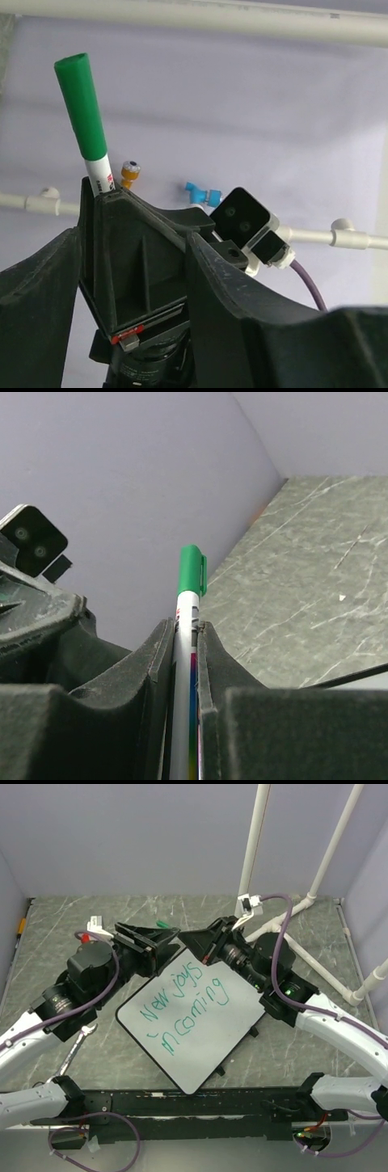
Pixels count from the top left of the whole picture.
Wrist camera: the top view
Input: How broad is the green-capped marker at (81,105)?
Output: 0.010 m
